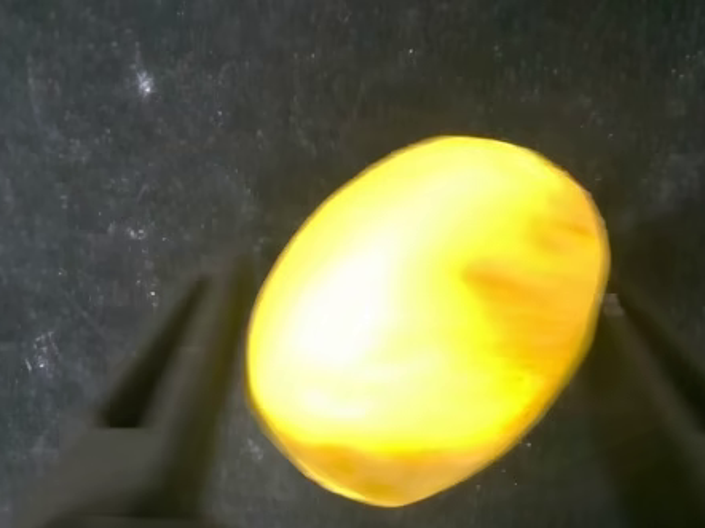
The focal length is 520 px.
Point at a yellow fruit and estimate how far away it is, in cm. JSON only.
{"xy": [426, 319], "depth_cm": 8.5}
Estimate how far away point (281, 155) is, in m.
0.125
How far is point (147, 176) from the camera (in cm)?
12.7
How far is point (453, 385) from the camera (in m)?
0.087
